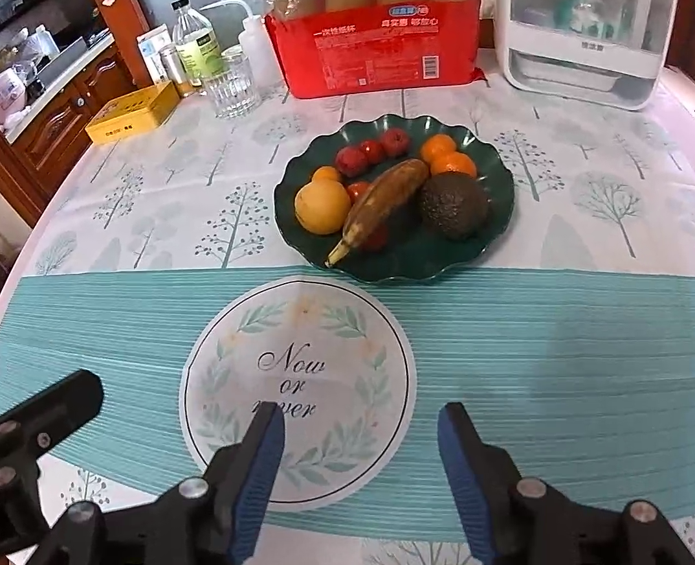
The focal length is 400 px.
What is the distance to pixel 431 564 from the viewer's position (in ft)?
0.705

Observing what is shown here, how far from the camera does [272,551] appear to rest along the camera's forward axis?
0.773 feet

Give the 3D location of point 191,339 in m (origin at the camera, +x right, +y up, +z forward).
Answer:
(-0.147, -0.052, 0.351)

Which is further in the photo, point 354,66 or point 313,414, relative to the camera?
point 354,66

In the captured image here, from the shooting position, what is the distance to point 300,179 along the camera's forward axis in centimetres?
42.1

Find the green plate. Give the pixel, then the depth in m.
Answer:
(496,212), 0.346 m

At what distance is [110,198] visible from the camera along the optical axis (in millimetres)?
519

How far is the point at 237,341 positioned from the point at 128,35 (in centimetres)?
73.0

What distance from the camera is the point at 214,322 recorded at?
357 millimetres

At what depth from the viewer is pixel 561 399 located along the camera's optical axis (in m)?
0.263

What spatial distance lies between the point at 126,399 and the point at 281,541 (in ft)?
0.657

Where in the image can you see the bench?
[585,330]

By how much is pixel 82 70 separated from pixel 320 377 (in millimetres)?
1818

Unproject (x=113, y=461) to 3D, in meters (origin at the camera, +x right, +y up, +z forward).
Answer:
(-0.218, -0.160, 0.291)

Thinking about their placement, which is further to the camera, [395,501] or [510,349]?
[510,349]

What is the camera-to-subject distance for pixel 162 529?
0.208ft

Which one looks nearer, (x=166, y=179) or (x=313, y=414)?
(x=313, y=414)

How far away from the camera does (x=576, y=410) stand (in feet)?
0.838

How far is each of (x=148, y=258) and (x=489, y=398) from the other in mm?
391
